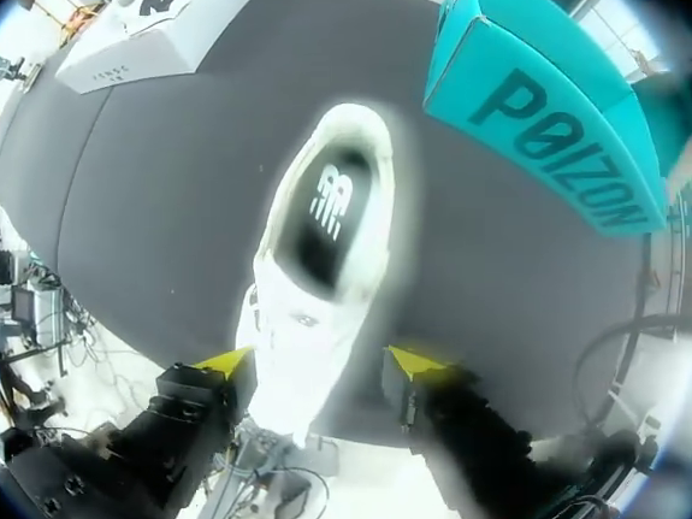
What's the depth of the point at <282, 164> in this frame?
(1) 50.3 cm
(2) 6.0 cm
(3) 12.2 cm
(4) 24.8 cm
(4)
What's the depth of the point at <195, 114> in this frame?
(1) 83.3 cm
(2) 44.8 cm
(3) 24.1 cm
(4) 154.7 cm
(3)
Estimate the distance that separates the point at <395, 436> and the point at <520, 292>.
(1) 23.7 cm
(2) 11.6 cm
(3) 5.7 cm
(1)
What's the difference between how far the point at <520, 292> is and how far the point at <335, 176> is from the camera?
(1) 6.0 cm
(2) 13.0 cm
(1)
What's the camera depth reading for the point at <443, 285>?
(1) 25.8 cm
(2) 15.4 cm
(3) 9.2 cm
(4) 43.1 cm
(1)
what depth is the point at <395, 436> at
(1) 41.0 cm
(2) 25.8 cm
(2)
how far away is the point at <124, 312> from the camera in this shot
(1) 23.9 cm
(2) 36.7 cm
(1)
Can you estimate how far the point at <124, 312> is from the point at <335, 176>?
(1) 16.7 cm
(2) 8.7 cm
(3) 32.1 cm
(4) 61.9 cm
(3)
